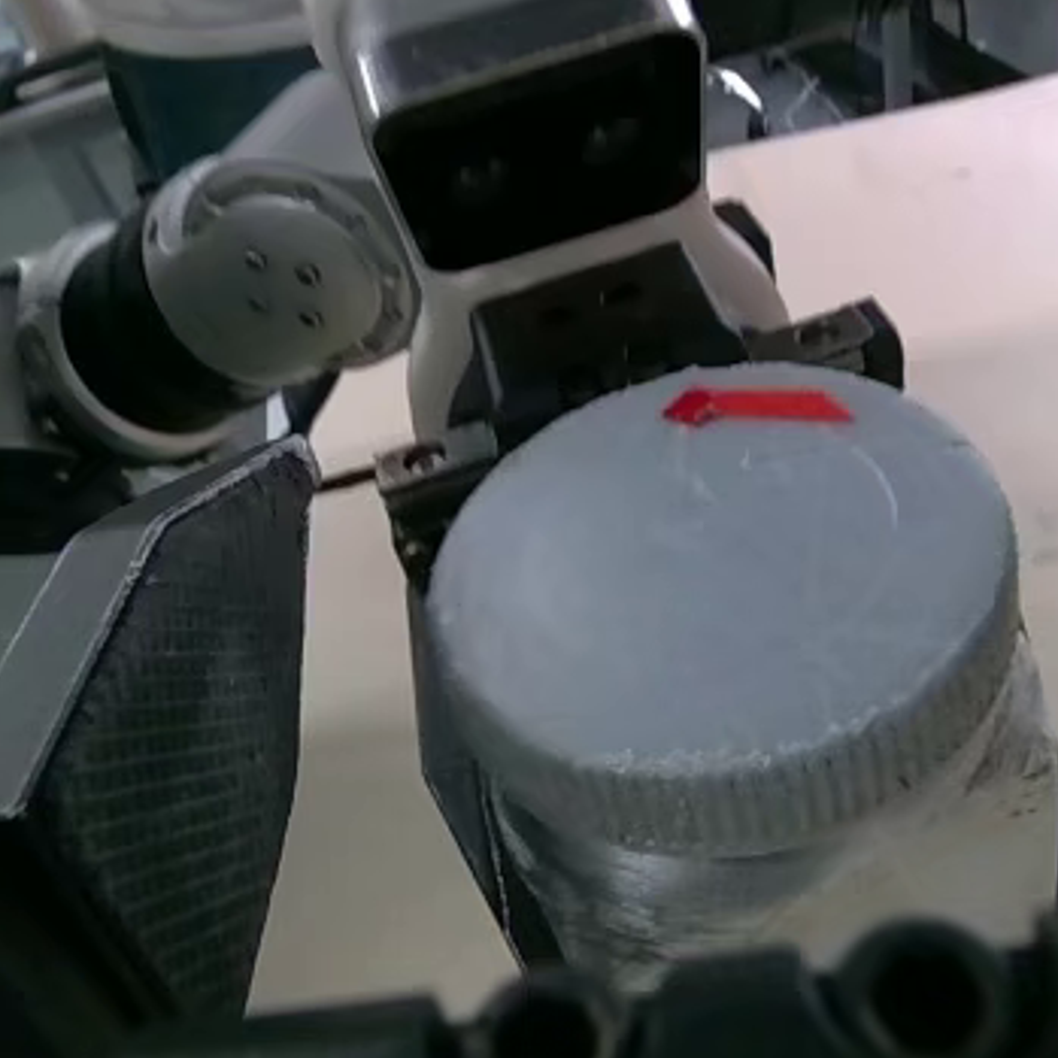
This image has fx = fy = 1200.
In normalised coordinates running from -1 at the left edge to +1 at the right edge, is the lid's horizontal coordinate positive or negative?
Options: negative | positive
positive

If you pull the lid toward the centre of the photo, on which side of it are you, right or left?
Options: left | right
left

